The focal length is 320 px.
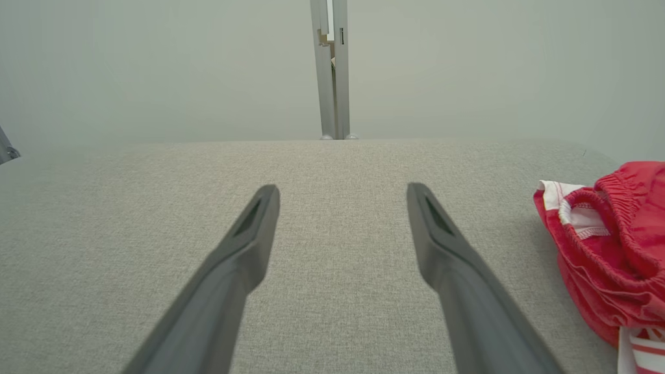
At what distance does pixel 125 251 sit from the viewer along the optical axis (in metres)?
0.33

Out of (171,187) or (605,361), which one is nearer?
(605,361)

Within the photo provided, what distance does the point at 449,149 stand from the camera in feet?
1.57

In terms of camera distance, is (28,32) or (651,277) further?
(28,32)

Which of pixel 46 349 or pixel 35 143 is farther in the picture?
pixel 35 143

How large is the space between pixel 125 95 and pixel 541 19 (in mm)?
998

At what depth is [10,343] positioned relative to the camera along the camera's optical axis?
259 mm

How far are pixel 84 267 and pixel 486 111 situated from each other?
2.610 feet

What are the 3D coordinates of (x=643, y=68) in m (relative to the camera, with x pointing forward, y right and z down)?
(0.650, 0.666, -0.253)

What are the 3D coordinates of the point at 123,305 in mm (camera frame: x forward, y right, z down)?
(279, -181, 103)

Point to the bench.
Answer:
(77, 260)

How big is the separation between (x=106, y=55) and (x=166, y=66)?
6.11 inches

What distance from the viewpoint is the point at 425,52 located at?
0.70m

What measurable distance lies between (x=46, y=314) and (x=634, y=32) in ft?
3.36

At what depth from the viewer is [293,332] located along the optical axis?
253mm

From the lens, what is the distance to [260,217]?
0.305ft

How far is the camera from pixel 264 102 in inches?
31.62

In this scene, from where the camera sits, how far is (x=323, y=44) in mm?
713
